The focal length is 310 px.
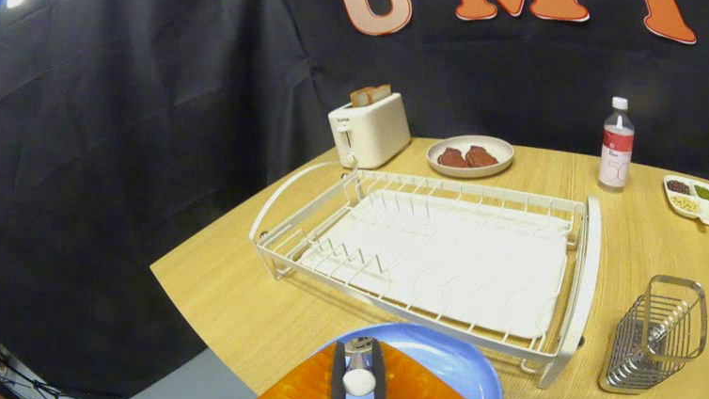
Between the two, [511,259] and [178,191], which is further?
[178,191]

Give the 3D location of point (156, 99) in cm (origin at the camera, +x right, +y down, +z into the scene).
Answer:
(-61.5, -37.2, 77.3)

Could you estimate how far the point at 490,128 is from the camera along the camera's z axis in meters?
0.740

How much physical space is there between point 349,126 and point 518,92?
42.4cm

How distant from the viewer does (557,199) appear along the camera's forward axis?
0.322 m

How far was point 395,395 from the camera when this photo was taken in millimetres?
84

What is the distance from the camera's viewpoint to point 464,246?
393 mm

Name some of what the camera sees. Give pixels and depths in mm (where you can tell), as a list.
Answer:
- spoon (359, 380): 97 mm
- blue plate (462, 373): 218 mm
- tabletop (648, 246)
- dish rack (441, 255): 389 mm

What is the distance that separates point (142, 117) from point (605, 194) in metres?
1.176

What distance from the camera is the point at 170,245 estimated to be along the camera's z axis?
0.901 meters

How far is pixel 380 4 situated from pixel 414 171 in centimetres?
60.4

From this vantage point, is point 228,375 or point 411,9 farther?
point 228,375

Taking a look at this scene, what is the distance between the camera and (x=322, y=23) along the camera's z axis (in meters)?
0.906

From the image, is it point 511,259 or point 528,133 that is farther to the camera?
point 528,133

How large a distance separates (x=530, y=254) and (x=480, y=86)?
0.554 meters

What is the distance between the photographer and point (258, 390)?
0.820 feet

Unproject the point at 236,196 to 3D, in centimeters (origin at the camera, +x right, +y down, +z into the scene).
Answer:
(-41.8, -1.8, 103.8)

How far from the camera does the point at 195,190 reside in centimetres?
92.9
